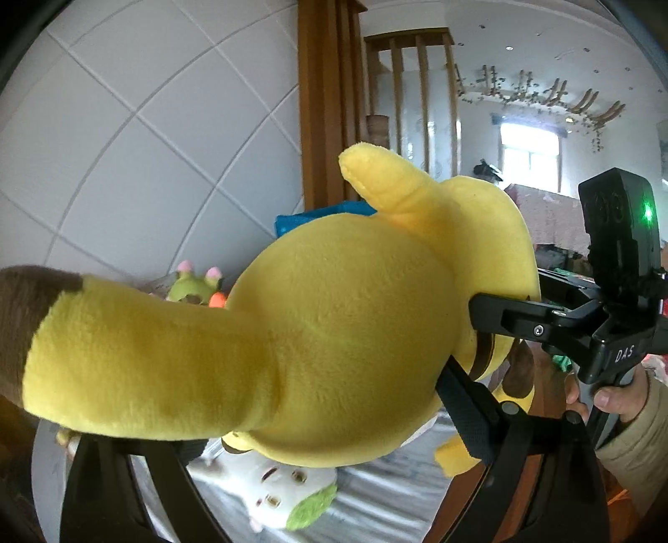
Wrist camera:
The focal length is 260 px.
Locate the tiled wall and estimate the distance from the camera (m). (146,146), 0.564 m
